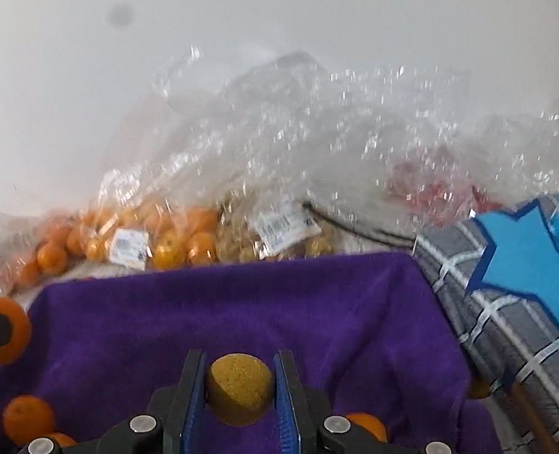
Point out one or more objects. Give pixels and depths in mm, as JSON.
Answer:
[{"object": "mandarin", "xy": [29, 417], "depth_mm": 149}, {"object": "small yellow-brown round fruit", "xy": [237, 387], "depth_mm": 100}]

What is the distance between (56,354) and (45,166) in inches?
11.23

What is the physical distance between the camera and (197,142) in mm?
353

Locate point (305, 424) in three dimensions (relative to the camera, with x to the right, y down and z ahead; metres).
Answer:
(0.008, 0.050, 0.075)

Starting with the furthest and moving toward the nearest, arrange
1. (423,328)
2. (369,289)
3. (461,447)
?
(369,289) → (423,328) → (461,447)

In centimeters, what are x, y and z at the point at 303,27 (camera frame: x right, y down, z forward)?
(3.2, -21.7, 31.9)

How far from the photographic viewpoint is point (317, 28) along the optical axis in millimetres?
319

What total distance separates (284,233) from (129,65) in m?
0.263

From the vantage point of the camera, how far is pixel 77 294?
0.258 metres

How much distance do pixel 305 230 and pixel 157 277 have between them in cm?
13.1

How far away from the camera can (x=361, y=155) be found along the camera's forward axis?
336 millimetres

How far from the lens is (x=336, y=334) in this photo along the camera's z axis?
21.3 cm

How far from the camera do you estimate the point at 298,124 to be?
334mm

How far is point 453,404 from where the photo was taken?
5.44 inches

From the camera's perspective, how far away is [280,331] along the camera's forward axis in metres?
0.228

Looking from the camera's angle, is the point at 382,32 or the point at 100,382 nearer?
the point at 100,382

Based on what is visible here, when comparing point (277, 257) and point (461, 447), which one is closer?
point (461, 447)

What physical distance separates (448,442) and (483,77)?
1.300 feet
